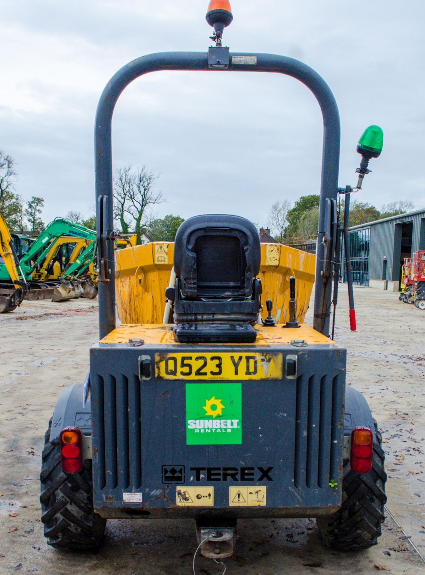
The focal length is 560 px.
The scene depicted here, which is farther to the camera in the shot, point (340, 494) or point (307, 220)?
point (307, 220)

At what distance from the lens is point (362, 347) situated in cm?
1234

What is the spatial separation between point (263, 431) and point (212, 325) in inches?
25.0

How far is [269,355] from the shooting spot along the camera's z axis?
9.23 feet

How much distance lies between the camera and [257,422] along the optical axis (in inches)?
112

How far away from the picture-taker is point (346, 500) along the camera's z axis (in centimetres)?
328

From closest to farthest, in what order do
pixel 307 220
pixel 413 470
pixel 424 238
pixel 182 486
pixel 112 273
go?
pixel 182 486
pixel 112 273
pixel 413 470
pixel 424 238
pixel 307 220

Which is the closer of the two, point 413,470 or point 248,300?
point 248,300

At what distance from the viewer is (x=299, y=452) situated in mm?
2898

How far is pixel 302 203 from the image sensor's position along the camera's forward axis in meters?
76.0

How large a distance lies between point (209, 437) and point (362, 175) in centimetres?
178

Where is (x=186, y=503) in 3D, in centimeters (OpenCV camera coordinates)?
(-13, 112, 287)

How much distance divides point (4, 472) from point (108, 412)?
2593 mm

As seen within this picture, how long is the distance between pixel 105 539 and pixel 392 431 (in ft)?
12.2

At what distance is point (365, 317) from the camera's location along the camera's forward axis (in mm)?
19748

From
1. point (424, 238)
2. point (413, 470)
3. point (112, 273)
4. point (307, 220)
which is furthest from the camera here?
point (307, 220)

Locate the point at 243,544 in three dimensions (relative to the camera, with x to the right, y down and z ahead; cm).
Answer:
(21, 172, 373)

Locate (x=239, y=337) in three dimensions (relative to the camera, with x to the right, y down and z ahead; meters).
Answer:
(0.14, 0.27, 2.93)

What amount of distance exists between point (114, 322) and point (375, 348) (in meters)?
9.55

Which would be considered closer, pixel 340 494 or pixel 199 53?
pixel 340 494

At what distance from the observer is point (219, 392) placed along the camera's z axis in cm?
281

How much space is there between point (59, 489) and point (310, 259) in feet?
9.46

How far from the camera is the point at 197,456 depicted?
9.35 ft
